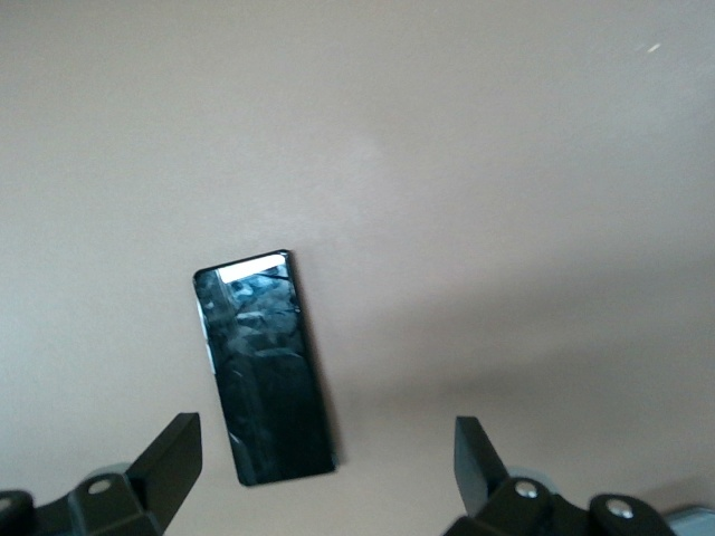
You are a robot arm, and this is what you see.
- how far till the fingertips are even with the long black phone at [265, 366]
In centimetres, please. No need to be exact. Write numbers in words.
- Fourteen centimetres
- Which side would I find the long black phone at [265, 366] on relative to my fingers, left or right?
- Left
